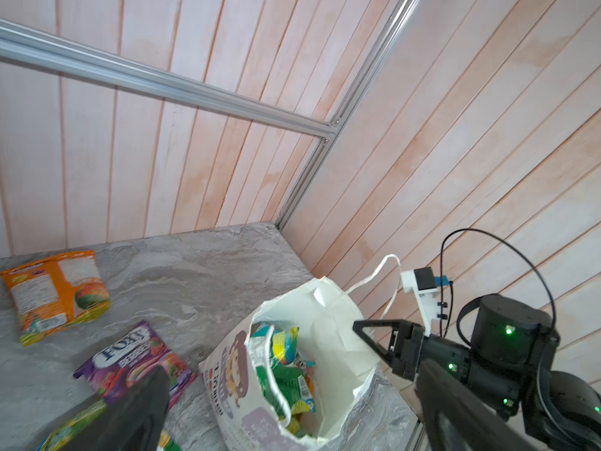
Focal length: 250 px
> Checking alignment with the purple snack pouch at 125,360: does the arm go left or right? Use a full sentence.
Aligning the TCP with the purple snack pouch at 125,360 requires a shift to the left.
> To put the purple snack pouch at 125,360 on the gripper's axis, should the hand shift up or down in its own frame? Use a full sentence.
To aim directly at the purple snack pouch at 125,360, the end effector must shift, in its own frame, down.
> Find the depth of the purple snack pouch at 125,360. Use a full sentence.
From the lens, the purple snack pouch at 125,360 is about 0.409 m away.
